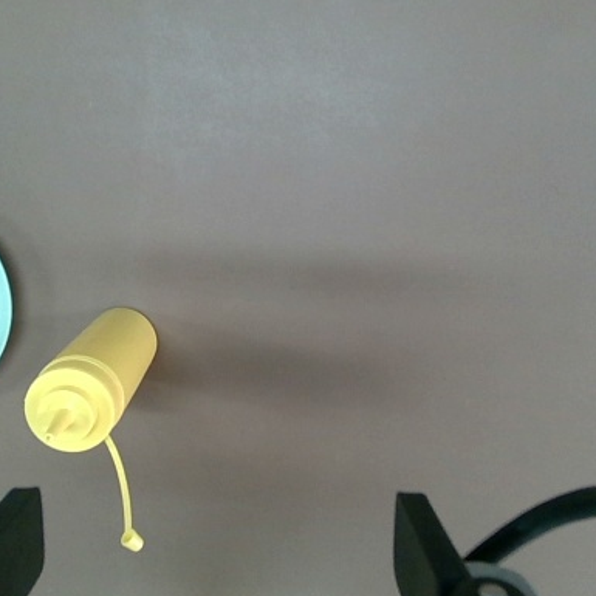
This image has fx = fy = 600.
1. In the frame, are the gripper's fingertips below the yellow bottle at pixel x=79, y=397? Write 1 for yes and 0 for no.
1
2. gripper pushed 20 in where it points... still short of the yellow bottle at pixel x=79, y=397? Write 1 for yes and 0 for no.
0
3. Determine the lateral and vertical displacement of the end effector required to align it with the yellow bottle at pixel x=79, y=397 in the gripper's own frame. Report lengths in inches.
4.2 to the left; 1.5 down
